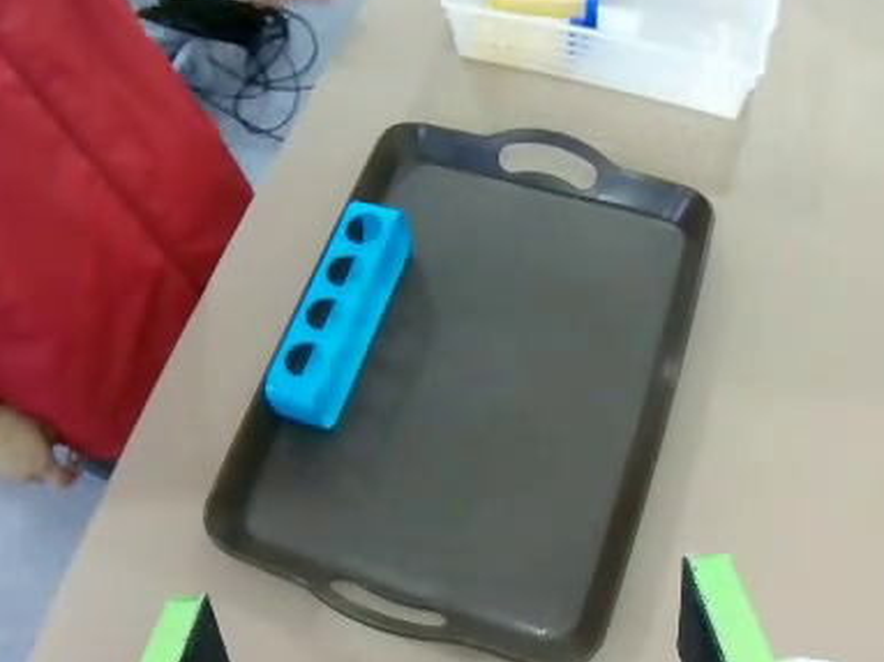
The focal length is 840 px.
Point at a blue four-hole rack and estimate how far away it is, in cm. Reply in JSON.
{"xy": [335, 314], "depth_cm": 60.9}
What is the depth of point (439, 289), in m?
0.652
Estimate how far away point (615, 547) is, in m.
0.540
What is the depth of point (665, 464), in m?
0.576
